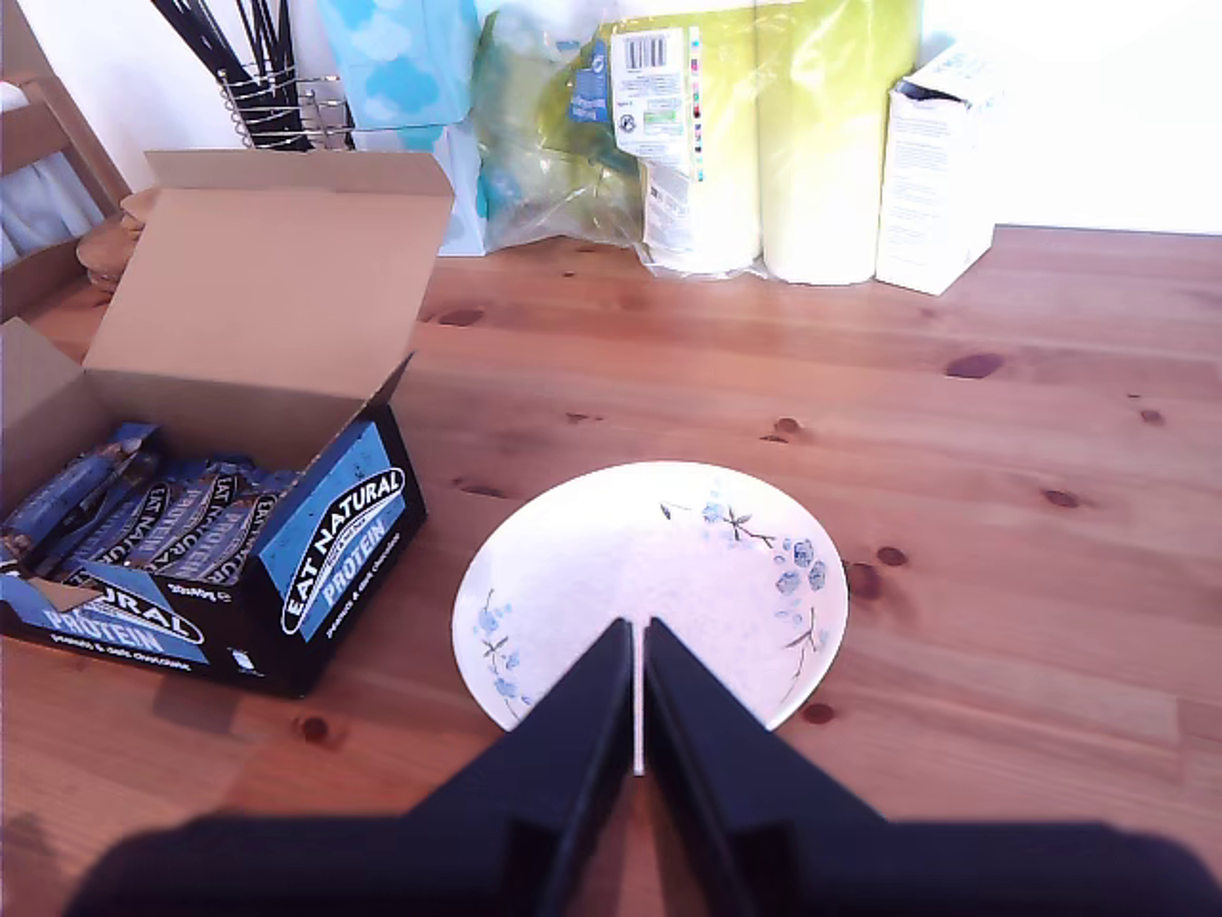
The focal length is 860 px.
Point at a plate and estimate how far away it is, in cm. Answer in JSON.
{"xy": [650, 574], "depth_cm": 47.2}
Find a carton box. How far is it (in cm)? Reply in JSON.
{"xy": [210, 478], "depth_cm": 56.7}
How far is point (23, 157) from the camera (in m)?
0.88
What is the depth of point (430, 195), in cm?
52.9
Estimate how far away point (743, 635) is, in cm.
43.2
